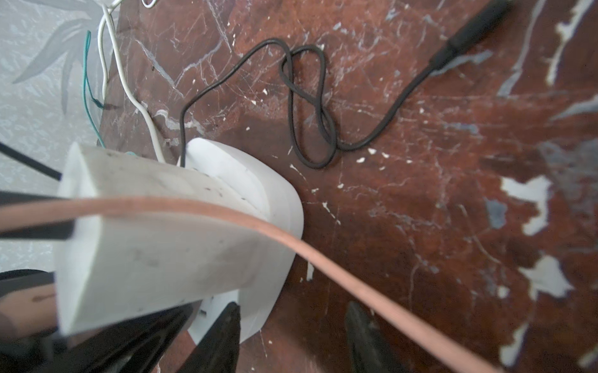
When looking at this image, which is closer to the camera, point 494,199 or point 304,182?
point 494,199

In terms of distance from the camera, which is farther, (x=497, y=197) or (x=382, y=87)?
(x=382, y=87)

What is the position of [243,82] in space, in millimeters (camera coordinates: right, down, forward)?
(-42, -72, 158)

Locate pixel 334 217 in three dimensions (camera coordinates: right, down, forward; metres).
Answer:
(0.017, 0.015, 0.107)

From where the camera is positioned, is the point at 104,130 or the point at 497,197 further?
the point at 104,130

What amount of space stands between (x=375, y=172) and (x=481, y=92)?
0.145ft

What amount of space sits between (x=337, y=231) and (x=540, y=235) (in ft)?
0.218

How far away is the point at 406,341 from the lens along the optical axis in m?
0.085

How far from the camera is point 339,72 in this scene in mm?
113

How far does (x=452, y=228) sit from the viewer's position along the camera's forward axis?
0.080m

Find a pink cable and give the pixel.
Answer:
(290, 241)

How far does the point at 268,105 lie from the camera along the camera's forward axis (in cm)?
14.1

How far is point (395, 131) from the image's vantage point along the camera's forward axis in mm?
95

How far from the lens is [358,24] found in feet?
0.357

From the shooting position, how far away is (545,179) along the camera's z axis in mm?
69

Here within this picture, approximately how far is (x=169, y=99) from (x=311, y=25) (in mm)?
181

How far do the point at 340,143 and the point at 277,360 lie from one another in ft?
0.382

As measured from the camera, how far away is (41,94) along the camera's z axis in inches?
15.56
